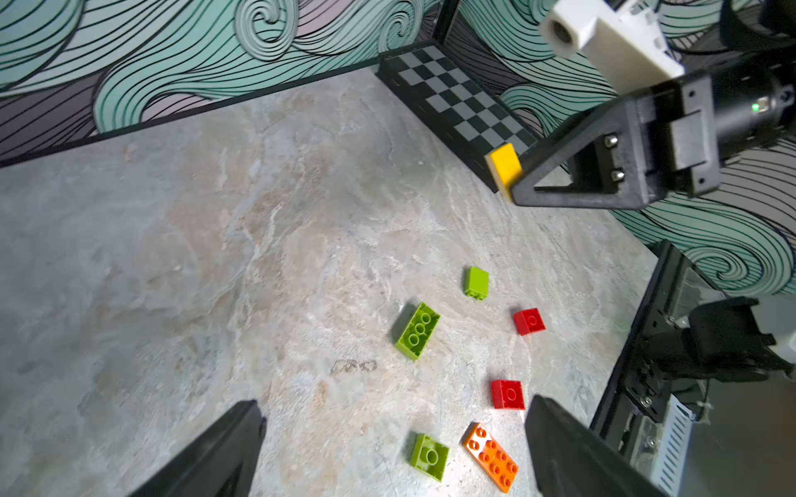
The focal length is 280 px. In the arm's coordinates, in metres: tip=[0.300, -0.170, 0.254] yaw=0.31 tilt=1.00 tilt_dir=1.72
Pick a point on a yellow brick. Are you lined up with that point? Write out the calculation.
Yellow brick: at (503, 172)
Where the gripper would land, going straight down: (336, 418)
Gap right in the image ≈ 0.100 m
Gap up in the image ≈ 0.160 m
Image right, in the arm's axes = (cos(yaw), sin(yaw)) = (cos(0.31), sin(0.31)) = (0.952, 0.305)
Image up, in the arm's axes = (-sin(yaw), cos(yaw)) = (-0.305, 0.952)
Move = gap right × image right + gap up × image up = 0.100 × (0.952, 0.305) + 0.160 × (-0.305, 0.952) = (0.046, 0.183) m
Target = tip + move = (0.300, -0.170) + (0.046, 0.183) = (0.346, 0.013) m
Length of the move = √(0.046² + 0.183²) = 0.189 m
Lined up (within 0.02 m)? 0.189 ≥ 0.02, so no
